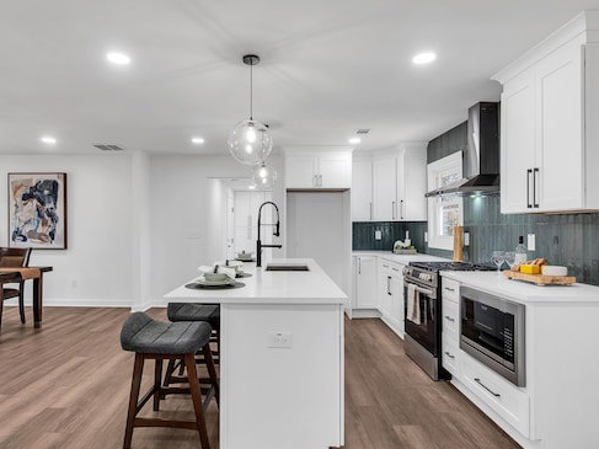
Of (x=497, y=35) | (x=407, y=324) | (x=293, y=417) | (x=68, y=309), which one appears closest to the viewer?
(x=293, y=417)

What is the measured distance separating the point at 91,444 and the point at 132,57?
96.3 inches

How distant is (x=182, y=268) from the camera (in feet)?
20.9

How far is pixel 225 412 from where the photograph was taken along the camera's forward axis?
2.12m

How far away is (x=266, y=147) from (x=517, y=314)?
185cm

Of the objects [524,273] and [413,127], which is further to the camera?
[413,127]

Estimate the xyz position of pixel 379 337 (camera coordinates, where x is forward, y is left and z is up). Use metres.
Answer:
(4.82, -0.91, -1.31)

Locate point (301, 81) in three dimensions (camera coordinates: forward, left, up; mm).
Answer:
(3308, -14, 1125)

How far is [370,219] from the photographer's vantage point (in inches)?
237

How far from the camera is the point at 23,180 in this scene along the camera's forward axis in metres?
6.21

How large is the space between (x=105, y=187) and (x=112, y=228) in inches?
25.2

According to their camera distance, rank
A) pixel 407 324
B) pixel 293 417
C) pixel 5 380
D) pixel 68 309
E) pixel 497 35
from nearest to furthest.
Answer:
pixel 293 417 < pixel 497 35 < pixel 5 380 < pixel 407 324 < pixel 68 309

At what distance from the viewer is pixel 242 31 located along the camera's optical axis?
2.45 m

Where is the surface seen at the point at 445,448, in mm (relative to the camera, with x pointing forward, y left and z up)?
(2386, -826, -1272)

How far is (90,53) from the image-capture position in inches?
106

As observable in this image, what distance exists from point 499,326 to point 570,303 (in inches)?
16.6

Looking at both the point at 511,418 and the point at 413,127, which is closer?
the point at 511,418

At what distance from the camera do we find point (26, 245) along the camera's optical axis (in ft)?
20.4

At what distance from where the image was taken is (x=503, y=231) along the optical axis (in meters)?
3.87

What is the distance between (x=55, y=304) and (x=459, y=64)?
6.36 meters

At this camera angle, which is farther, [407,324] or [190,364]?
[407,324]

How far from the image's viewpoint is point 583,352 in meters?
2.33

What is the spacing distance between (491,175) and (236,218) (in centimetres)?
693
